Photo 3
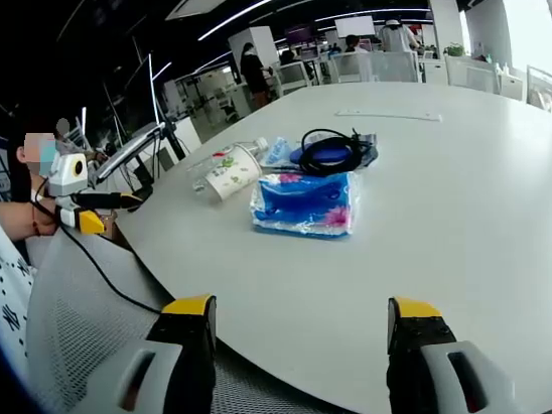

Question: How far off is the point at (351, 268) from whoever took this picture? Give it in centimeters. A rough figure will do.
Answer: about 19 cm

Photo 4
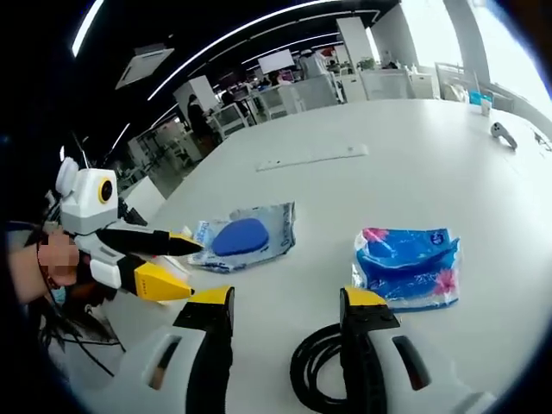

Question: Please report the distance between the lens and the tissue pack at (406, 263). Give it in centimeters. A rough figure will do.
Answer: about 16 cm

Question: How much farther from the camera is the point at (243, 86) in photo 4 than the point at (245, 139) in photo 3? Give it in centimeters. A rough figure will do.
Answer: 228 cm

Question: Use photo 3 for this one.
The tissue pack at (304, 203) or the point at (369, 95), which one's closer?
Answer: the tissue pack at (304, 203)

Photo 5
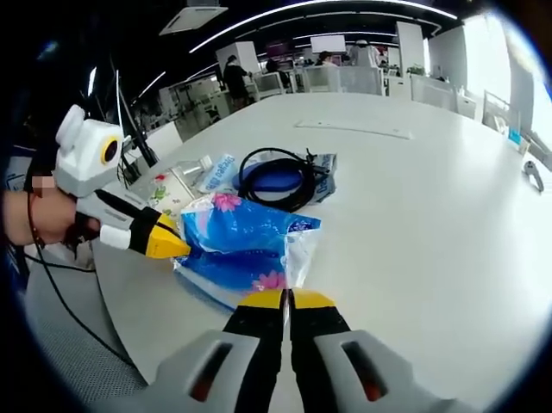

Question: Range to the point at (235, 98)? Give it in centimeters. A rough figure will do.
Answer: about 306 cm

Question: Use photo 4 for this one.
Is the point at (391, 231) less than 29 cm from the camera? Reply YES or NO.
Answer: YES

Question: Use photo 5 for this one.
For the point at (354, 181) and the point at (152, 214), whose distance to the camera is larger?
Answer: the point at (354, 181)

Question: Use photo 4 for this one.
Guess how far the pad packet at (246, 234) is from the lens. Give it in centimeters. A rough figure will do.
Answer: about 31 cm

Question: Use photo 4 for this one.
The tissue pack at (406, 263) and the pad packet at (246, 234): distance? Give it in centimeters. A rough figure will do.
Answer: about 25 cm

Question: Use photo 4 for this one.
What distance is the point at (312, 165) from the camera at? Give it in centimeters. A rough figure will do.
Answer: about 43 cm

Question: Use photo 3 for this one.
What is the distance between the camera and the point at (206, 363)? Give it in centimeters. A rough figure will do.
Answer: about 7 cm

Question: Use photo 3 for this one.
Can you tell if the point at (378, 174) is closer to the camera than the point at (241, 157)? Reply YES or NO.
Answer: YES

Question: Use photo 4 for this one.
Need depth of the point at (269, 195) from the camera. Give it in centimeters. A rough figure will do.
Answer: about 39 cm

